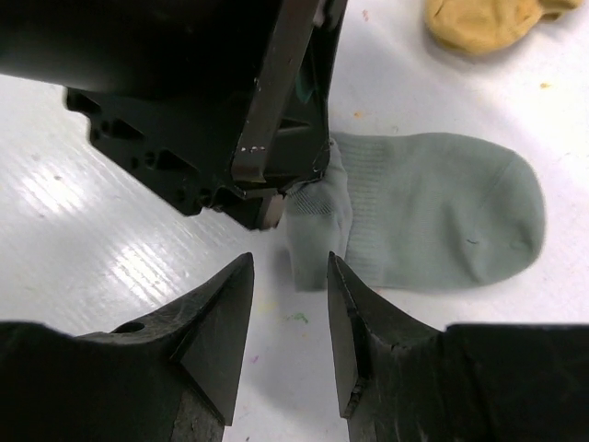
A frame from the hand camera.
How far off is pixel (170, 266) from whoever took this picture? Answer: 17.7 cm
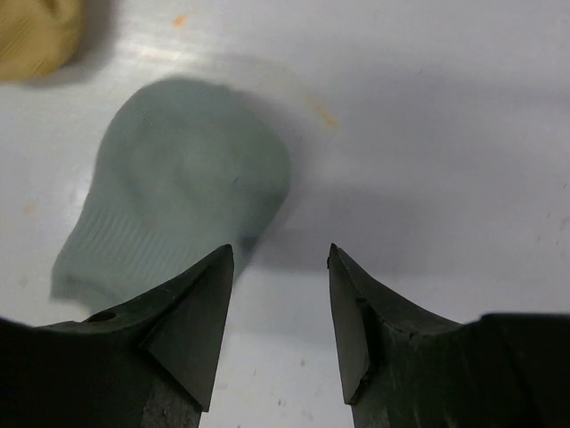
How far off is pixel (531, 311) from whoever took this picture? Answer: 19.6 cm
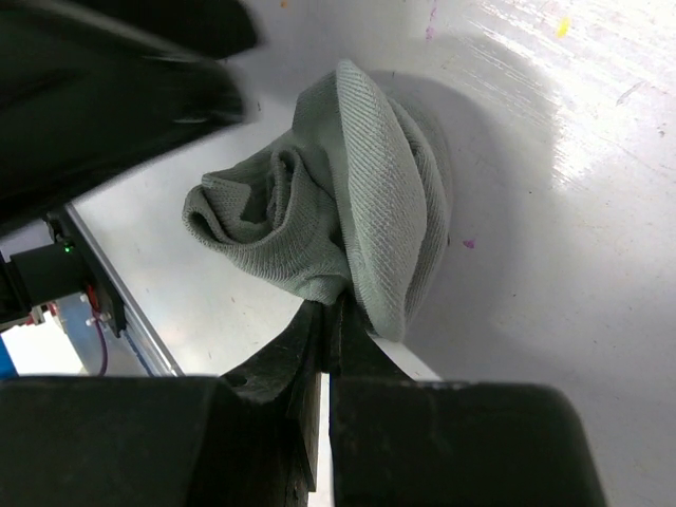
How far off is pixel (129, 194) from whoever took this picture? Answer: 30.8 cm
